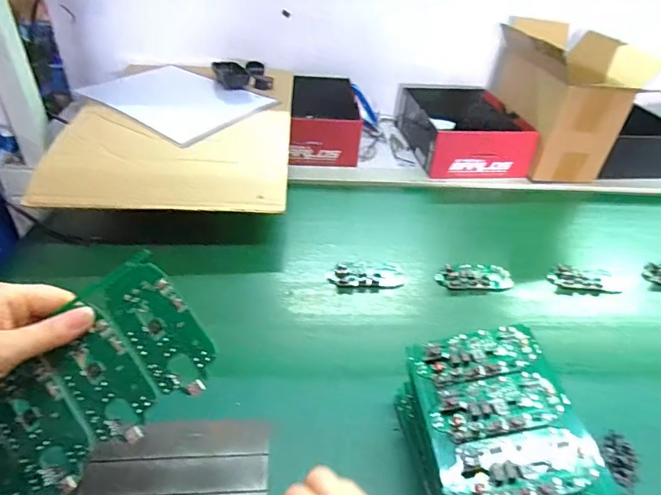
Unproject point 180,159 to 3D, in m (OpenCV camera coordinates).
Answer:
(-0.218, -0.129, 0.664)

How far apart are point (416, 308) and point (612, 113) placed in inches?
19.96

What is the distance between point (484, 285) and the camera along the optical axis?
0.60m

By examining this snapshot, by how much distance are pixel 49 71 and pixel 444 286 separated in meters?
0.91

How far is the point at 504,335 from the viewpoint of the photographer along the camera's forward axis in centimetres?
41.0

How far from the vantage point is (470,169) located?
823mm

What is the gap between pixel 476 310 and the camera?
0.59 metres

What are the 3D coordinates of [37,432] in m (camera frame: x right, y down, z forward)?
(-0.195, 0.123, 0.305)

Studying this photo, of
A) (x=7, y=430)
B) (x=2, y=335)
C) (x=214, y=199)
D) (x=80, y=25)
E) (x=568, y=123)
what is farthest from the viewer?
(x=80, y=25)

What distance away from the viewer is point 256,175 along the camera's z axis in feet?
2.16

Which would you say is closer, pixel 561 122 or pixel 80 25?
pixel 561 122

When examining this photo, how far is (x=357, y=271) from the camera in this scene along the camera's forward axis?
61.0 centimetres

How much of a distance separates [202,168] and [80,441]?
428mm

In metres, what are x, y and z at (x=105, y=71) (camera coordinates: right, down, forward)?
(-0.478, -0.375, 0.973)

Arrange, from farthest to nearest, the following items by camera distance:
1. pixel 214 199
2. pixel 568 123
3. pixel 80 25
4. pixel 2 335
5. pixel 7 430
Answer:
pixel 80 25
pixel 568 123
pixel 214 199
pixel 7 430
pixel 2 335

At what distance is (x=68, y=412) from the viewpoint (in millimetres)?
310

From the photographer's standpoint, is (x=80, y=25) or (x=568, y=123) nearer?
(x=568, y=123)

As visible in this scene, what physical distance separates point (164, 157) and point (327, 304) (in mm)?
321

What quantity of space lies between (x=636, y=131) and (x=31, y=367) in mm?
1060

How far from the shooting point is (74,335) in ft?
1.04

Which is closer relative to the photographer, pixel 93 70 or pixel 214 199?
pixel 214 199

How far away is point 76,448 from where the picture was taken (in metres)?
0.30

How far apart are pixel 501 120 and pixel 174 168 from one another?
23.30 inches
